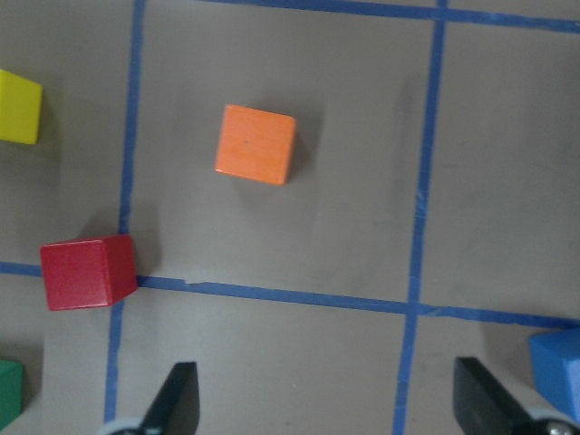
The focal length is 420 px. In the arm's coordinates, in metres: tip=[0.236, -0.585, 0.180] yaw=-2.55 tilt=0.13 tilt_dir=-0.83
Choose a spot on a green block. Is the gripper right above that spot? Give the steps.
Green block: pixel (11, 371)
Where the gripper would land: (311, 290)
Error right in the picture ≈ -0.249 m
Error up in the picture ≈ -0.060 m
Picture right, in the arm's axes = (cos(yaw), sin(yaw)) = (cos(-2.55), sin(-2.55)) = (-0.830, -0.558)
Picture up, in the arm's axes = (-sin(yaw), cos(yaw)) = (0.558, -0.830)
Move = error right × picture right + error up × picture up = -0.249 × (-0.830, -0.558) + (-0.060) × (0.558, -0.830) = (0.173, 0.189) m
Target = tip + move = (0.236, -0.585) + (0.173, 0.189) = (0.409, -0.396) m
Length of the move = √(0.173² + 0.189²) = 0.256 m
Lined up (within 0.02 m)? 0.256 ≥ 0.02, so no
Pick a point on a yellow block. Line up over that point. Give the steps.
Yellow block: pixel (21, 94)
Where the gripper would land: (311, 290)
Error right in the picture ≈ -0.212 m
Error up in the picture ≈ 0.156 m
Picture right, in the arm's axes = (cos(yaw), sin(yaw)) = (cos(-2.55), sin(-2.55)) = (-0.830, -0.558)
Picture up, in the arm's axes = (-sin(yaw), cos(yaw)) = (0.558, -0.830)
Move = error right × picture right + error up × picture up = -0.212 × (-0.830, -0.558) + 0.156 × (0.558, -0.830) = (0.263, -0.011) m
Target = tip + move = (0.236, -0.585) + (0.263, -0.011) = (0.499, -0.596) m
Length of the move = √(0.263² + (-0.011)²) = 0.263 m
Lined up to begin with (within 0.02 m)? 0.263 ≥ 0.02, so no
